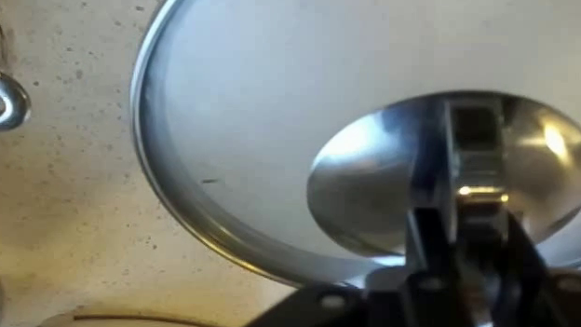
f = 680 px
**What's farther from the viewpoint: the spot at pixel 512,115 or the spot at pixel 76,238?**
The spot at pixel 76,238

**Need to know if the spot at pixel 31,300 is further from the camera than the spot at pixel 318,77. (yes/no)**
Yes

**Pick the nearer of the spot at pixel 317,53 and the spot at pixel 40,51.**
The spot at pixel 317,53

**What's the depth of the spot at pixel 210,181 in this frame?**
18.7 centimetres

